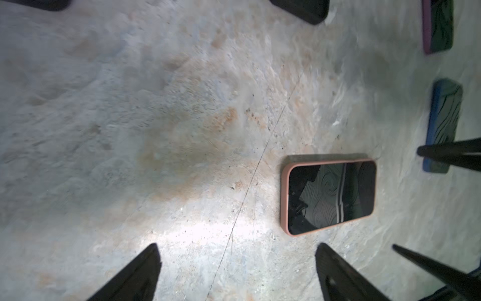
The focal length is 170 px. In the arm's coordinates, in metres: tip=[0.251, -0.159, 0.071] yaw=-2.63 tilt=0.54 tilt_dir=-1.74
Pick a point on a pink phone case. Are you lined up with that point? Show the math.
Pink phone case: pixel (286, 171)
Going straight down, the gripper lands at: (209, 210)
Offset right in the picture ≈ 0.078 m
Offset up in the picture ≈ 0.030 m
Picture right, in the arm's axes = (cos(yaw), sin(yaw)) = (cos(-2.63), sin(-2.63)) = (-0.872, -0.490)
Picture up, in the arm's axes = (-sin(yaw), cos(yaw)) = (0.490, -0.872)
Move = offset right · picture right + offset up · picture up = 0.078 · (-0.872, -0.490) + 0.030 · (0.490, -0.872) = (-0.053, -0.064) m
Target = tip + move = (0.251, -0.159) + (-0.053, -0.064) = (0.198, -0.223) m
Length of the move = √((-0.053)² + (-0.064)²) = 0.083 m
Lined up (within 0.02 m)? 0.083 ≥ 0.02, so no
